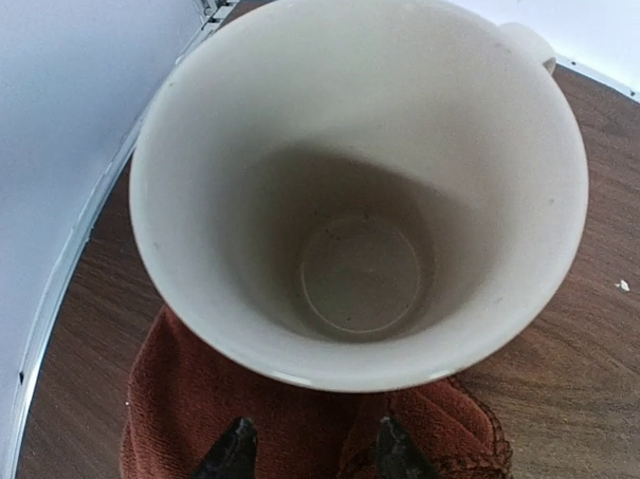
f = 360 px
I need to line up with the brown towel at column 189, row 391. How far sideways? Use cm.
left 4.7
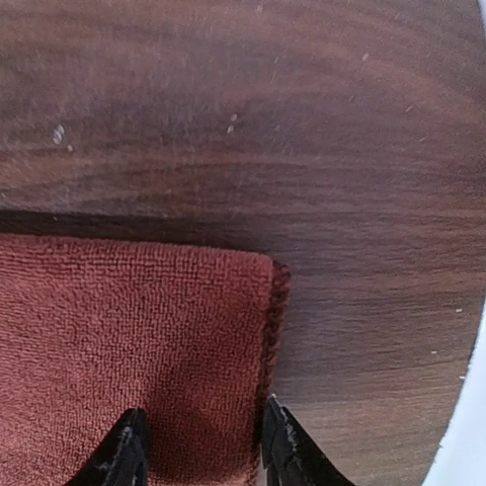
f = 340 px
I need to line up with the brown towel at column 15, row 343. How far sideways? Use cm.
left 6.0
